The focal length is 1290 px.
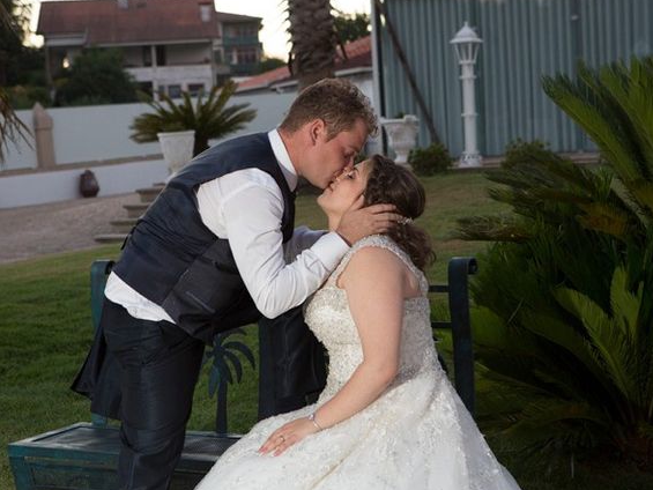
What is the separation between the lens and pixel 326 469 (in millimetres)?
3632

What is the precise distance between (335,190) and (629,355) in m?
1.92

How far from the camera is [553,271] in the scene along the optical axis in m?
5.52

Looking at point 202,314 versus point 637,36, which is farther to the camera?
point 637,36

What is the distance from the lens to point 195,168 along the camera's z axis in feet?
12.3

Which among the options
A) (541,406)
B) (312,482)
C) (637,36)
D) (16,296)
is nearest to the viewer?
(312,482)

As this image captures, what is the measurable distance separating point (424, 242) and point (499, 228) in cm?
192

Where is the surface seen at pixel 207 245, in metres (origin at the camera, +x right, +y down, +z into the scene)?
(-0.35, 0.00, 3.76)

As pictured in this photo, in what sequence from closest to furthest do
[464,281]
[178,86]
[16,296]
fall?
[464,281] → [16,296] → [178,86]

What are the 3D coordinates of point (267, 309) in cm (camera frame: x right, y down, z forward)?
(-16, 18, 360)

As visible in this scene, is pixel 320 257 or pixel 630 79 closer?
pixel 320 257

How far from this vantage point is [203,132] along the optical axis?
65.2 ft

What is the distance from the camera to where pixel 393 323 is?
357 cm

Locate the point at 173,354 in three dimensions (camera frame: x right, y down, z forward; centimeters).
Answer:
(-46, 33, 387)

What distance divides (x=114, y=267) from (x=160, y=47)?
7511 centimetres

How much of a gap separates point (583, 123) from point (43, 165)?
84.5 ft

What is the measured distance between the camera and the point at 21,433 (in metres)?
7.29

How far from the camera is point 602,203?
5.47 meters

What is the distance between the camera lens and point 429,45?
19299 millimetres

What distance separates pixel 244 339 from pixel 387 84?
1160cm

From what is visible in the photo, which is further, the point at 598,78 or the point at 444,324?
the point at 598,78

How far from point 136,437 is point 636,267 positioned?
7.73 feet

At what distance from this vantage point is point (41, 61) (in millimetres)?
59081
